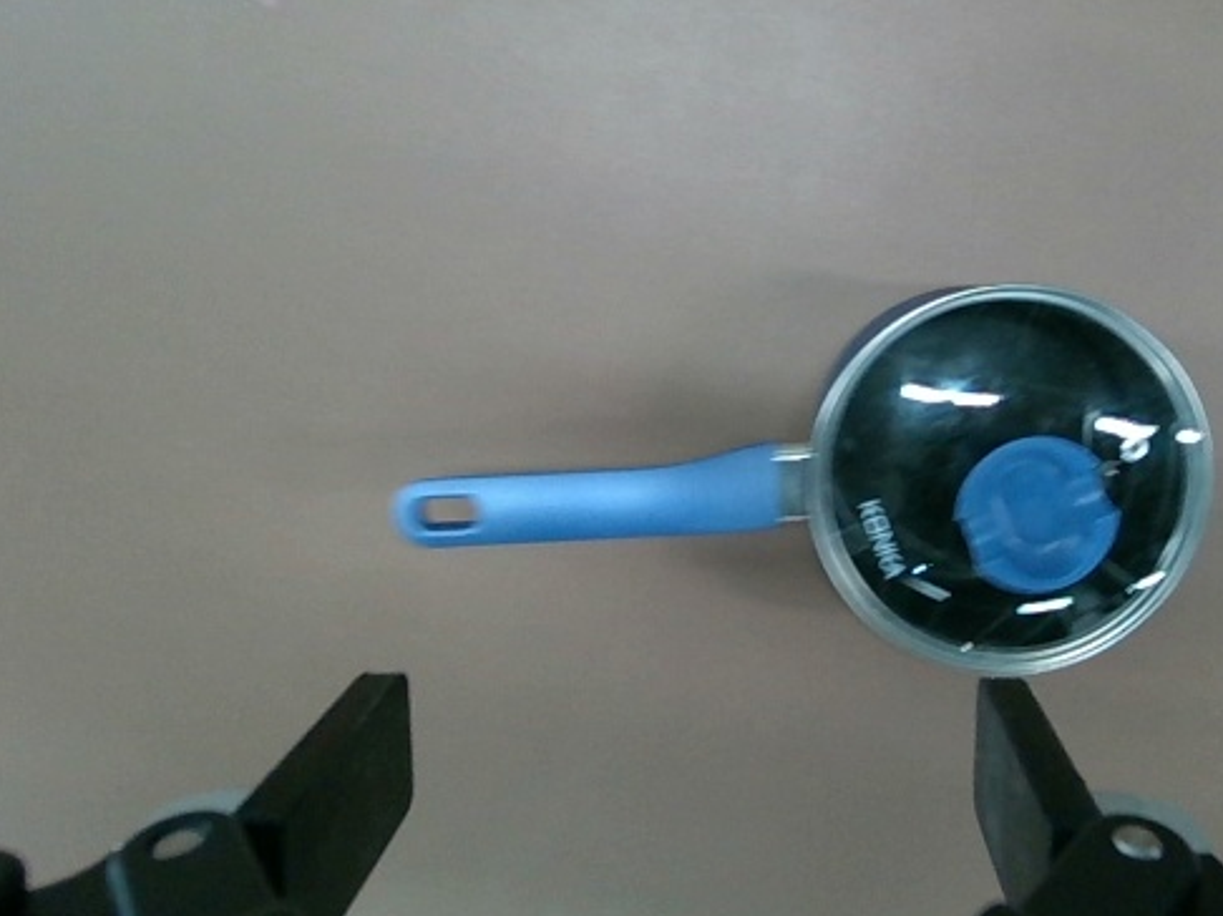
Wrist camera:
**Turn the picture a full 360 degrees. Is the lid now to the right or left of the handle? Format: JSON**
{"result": "right"}

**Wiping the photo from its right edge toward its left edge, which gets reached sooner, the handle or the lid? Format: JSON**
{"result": "the lid"}

